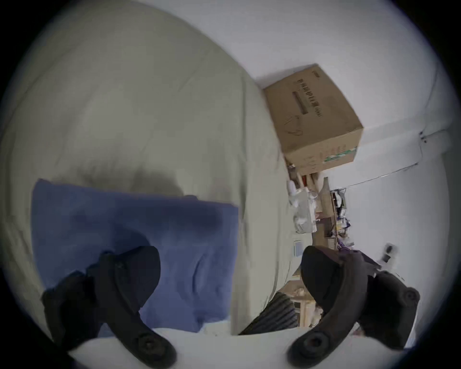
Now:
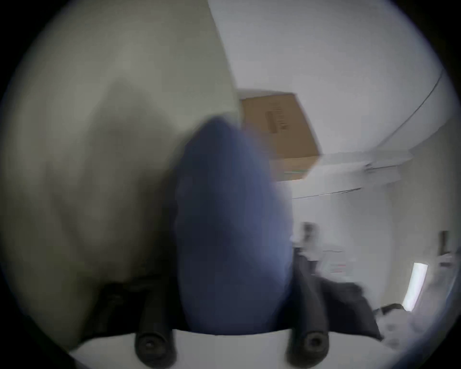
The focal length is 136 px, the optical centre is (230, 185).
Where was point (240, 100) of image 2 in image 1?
[262, 89]
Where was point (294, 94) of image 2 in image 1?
[317, 65]
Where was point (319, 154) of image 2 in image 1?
[362, 129]
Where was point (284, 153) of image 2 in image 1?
[319, 135]
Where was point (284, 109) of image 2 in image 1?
[309, 85]
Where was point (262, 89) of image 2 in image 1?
[280, 70]
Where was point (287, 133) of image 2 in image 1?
[318, 110]
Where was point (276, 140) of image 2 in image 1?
[308, 122]
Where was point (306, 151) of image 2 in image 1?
[345, 127]
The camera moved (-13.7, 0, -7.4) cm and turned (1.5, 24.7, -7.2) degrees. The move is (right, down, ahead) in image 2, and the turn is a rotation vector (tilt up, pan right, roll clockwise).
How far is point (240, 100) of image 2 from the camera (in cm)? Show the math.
In image 1: (262, 89)
Lens distortion: too large to triangulate
Estimated depth ≈ 100.4 cm
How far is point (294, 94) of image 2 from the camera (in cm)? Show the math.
In image 1: (317, 65)
Lens distortion: too large to triangulate
Estimated depth ≈ 91.8 cm
